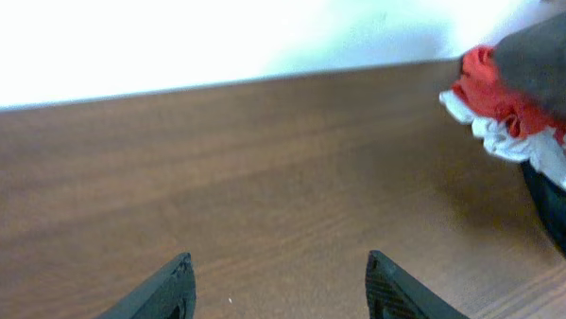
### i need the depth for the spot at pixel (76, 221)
around 28.1 centimetres

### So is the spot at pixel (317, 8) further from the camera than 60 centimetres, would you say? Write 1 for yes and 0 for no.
0

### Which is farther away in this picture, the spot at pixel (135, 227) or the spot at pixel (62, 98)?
the spot at pixel (62, 98)

